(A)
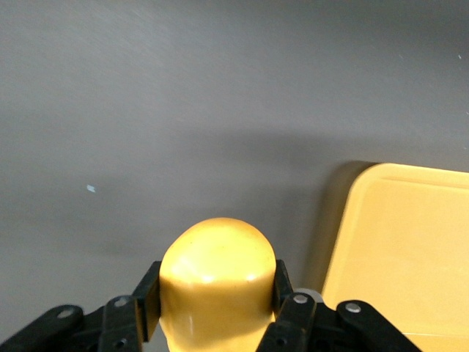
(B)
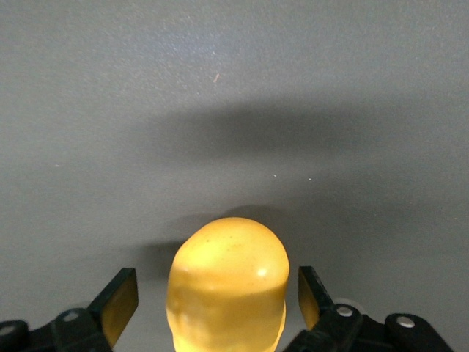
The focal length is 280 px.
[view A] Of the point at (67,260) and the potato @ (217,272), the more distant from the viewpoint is the point at (67,260).
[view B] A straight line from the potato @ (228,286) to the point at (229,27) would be 125mm long.
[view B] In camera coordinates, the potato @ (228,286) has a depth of 128mm.
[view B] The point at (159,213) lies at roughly 171mm from the camera.
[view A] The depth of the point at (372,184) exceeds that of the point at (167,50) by 47mm.
